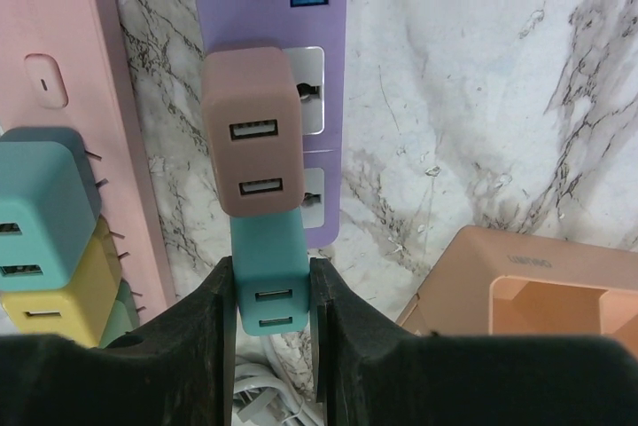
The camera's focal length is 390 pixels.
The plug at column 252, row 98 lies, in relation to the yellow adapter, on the right side of it in the image.
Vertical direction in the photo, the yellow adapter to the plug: up.
